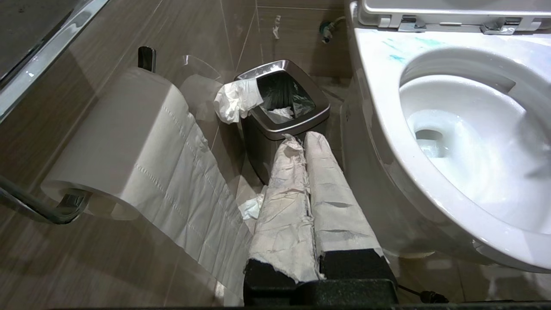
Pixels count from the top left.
<question>camera to the toilet paper roll at x=128, y=141 distance pls
1: 36 centimetres
2: 19 centimetres</question>
<answer>2</answer>
<question>How far from the camera would you say pixel x=73, y=30 is?
1: 10 centimetres
2: 22 centimetres
3: 15 centimetres</question>
<answer>2</answer>
<question>What's the distance to pixel x=212, y=267 from the camera position?
1: 51 centimetres
2: 76 centimetres
3: 35 centimetres</question>
<answer>3</answer>
<question>What's the distance to pixel x=159, y=150 from the camera position?
1: 21 centimetres
2: 32 centimetres</question>
<answer>1</answer>
<question>Given pixel x=478, y=236 and pixel x=366, y=114, return the one farther from the camera.
1: pixel x=366, y=114
2: pixel x=478, y=236</question>
<answer>1</answer>
<question>Do you think pixel x=31, y=113 or pixel x=371, y=57 is closer to the camera?
1: pixel x=371, y=57
2: pixel x=31, y=113</question>
<answer>2</answer>
<question>I want to know how far the toilet paper roll at x=128, y=141 is from pixel x=371, y=57.
1: 23 centimetres
2: 11 centimetres
3: 6 centimetres
4: 48 centimetres</question>
<answer>4</answer>
